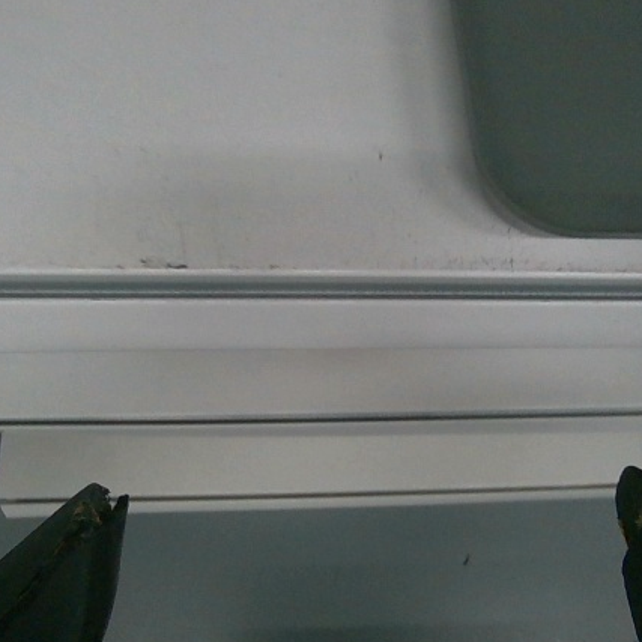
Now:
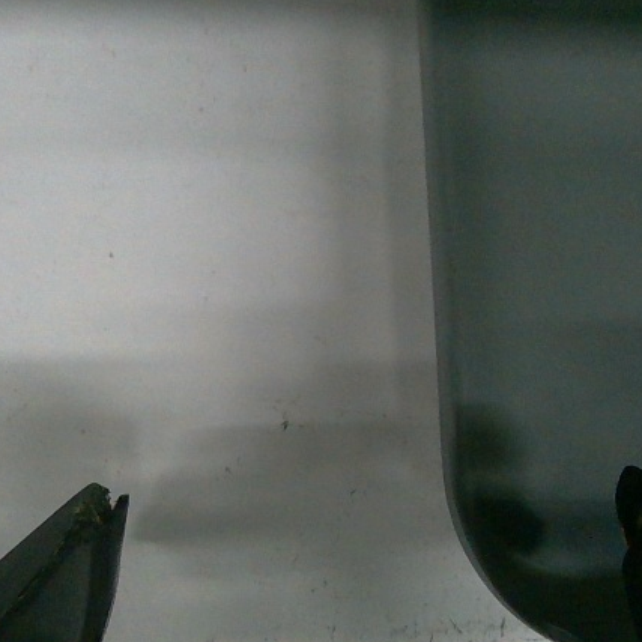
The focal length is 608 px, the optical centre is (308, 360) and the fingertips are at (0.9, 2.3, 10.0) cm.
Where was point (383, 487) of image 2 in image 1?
[438, 191]
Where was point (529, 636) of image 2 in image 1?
[528, 266]
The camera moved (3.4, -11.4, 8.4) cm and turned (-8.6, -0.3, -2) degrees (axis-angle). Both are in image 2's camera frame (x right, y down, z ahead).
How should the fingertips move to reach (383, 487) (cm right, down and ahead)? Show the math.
Match in image 1: (438, 191)
Lens distortion: small
Without the rotation = (438, 191) rotated by (8.6, 0.3, 2) degrees = (456, 92)
Shift in y = 92 - 487 = -395 px
Pixels from centre = 92 - 360 = -268 px
Depth = (focal length · move down - pixels from centre · move ahead) / shift = (608 · (-11.4) - (-268) · 8.4) / (-395) = (-6931.2 - (-2251.2)) / (-395) = -4680 / (-395) = 11.8 cm
Right of the camera = (x - centre x) · depth / focal length = (383 - 308) · 11.8 / 608 = 1.5 cm
Down from the camera = (y - centre y) · depth / focal length = (487 - 360) · 11.8 / 608 = 2.5 cm
Offset = (right, down, depth) - fingertips = (1.5, 2.5, 11.8) - (0.9, 2.3, 10.0) = (0.6, 0.2, 1.8) cm
Would closing now pinch that exact spot? maybe
